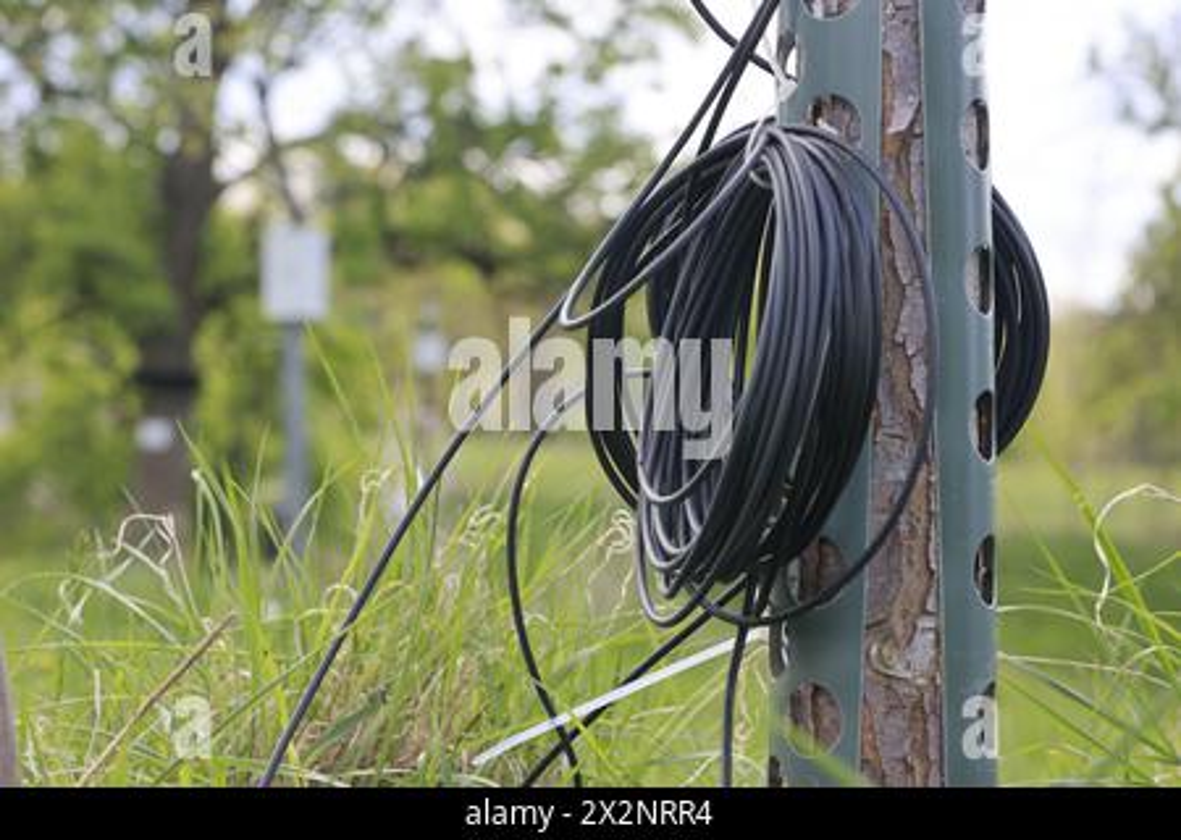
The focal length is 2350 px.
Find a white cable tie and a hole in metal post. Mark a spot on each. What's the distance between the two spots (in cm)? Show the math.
White cable tie: at (610, 699), depth ~ 127.7 cm
Hole in metal post: at (814, 720), depth ~ 124.5 cm
Offset across the image ~ 10.9 cm
Depth offset = 127.7 - 124.5 = 3.2 cm
Total distance = sqrt(offset across the image**2 + depth offset**2) = sqrt(10.9**2 + 3.2**2) = 11.4 cm
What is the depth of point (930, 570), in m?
1.23
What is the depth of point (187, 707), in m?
1.40
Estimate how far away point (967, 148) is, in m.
1.25
